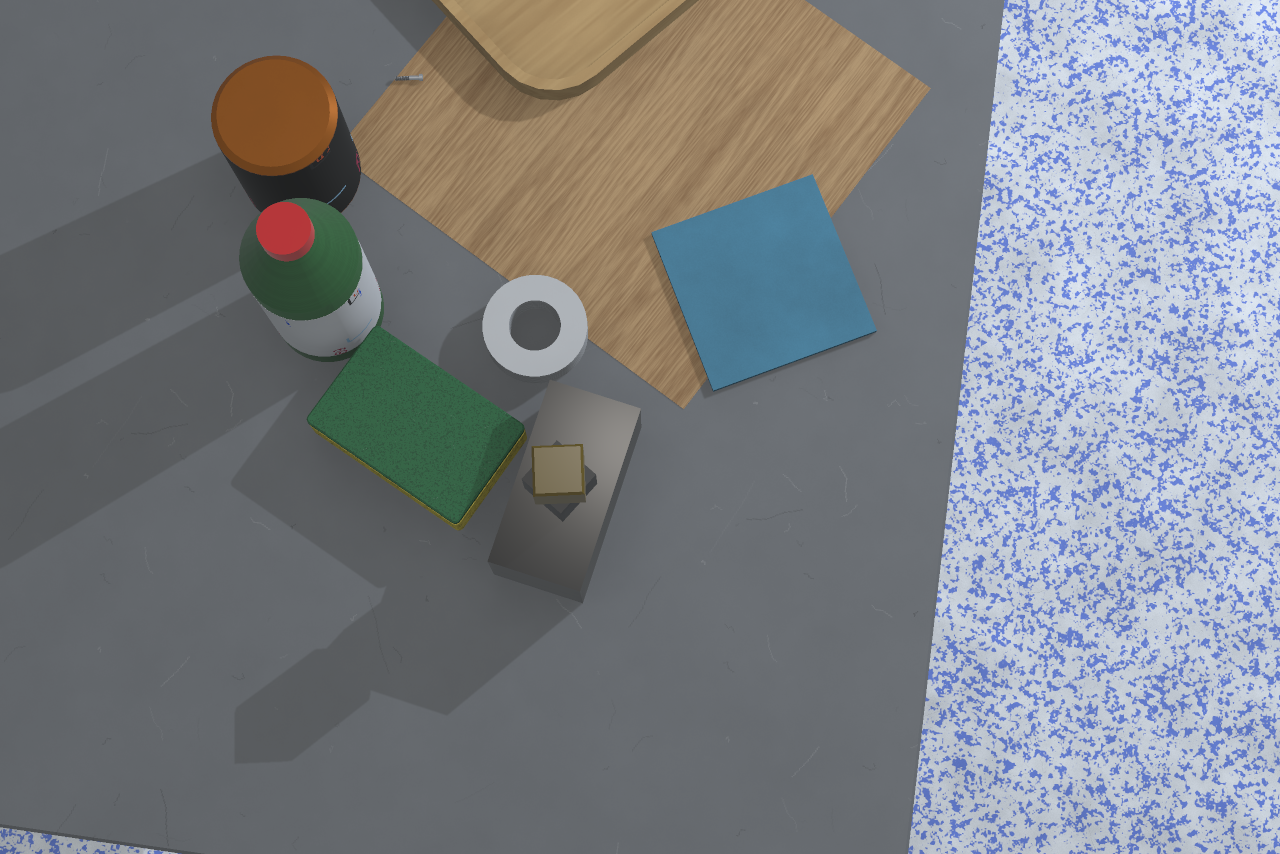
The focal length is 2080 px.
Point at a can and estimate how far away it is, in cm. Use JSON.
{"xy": [285, 134], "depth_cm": 120.7}
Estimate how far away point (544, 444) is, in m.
1.225
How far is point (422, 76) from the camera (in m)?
1.329
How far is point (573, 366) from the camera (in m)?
1.287
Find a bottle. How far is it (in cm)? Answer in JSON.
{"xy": [311, 278], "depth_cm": 116.1}
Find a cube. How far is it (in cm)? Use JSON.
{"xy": [558, 474], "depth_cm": 116.1}
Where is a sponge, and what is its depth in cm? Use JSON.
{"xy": [417, 427], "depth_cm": 125.1}
